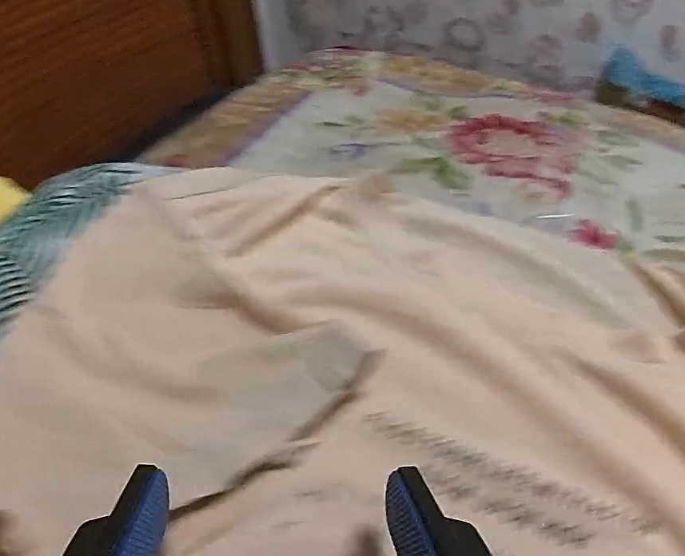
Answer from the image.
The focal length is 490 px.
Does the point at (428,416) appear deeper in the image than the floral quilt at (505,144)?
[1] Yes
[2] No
[2]
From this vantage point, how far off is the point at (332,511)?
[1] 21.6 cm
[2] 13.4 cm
[2]
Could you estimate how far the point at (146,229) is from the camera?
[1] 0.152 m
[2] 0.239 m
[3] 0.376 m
[2]
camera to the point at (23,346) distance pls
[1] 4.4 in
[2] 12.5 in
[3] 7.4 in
[3]
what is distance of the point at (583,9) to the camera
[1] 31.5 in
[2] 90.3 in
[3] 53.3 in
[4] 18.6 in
[3]
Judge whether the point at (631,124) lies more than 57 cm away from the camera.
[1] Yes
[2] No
[1]
